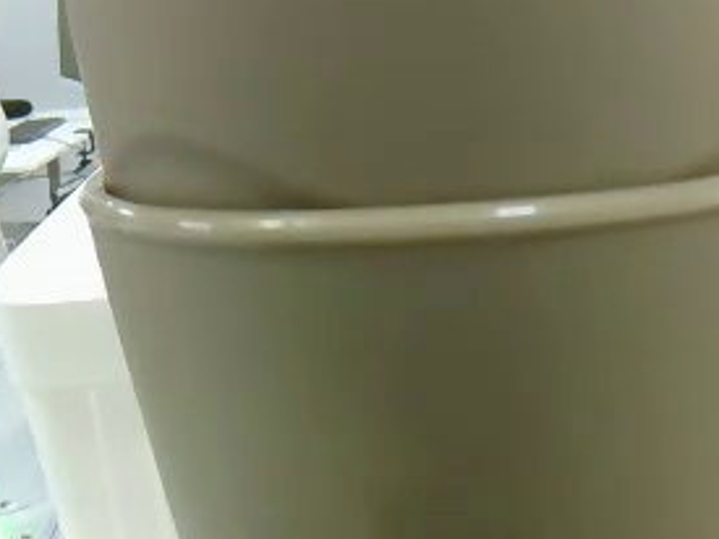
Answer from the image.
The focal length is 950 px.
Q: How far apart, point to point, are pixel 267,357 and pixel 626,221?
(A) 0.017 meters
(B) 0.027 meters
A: (B) 0.027 meters
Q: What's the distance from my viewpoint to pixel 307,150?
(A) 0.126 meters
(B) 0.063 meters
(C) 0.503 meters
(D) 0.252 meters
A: (B) 0.063 meters
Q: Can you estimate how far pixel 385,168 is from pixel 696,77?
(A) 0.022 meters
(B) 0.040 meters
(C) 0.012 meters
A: (A) 0.022 meters
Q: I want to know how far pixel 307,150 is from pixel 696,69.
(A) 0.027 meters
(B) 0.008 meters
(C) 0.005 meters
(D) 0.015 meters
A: (A) 0.027 meters
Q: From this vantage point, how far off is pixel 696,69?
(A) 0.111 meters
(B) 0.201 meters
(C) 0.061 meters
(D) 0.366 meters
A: (C) 0.061 meters
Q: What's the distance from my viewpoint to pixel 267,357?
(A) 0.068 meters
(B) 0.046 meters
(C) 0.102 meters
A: (A) 0.068 meters
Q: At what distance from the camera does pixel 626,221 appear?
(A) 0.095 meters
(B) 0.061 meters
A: (B) 0.061 meters
